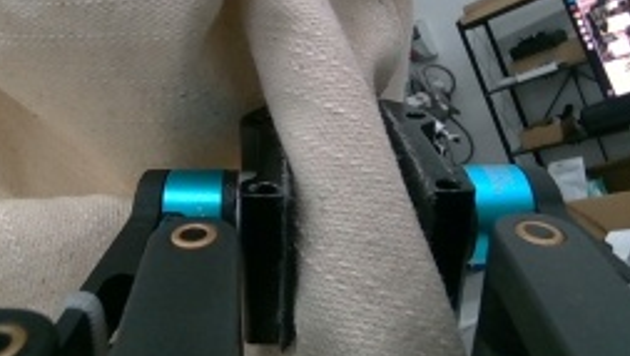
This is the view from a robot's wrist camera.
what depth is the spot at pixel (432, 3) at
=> 3.377m
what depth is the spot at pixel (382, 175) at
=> 0.084m
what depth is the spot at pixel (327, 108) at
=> 0.087m
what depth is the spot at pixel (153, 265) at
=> 0.066m
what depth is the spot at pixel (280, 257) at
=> 0.084m
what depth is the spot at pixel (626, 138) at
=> 2.815m
